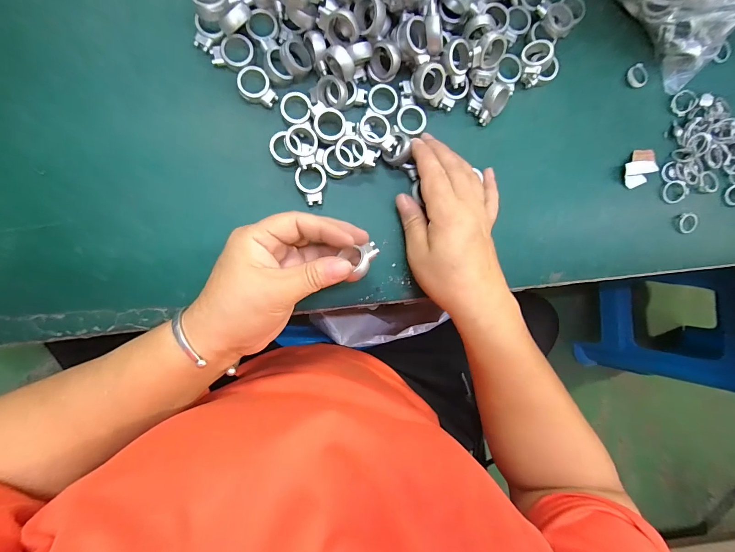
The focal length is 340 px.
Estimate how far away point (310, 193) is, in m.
0.28
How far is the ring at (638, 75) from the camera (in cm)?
31.9
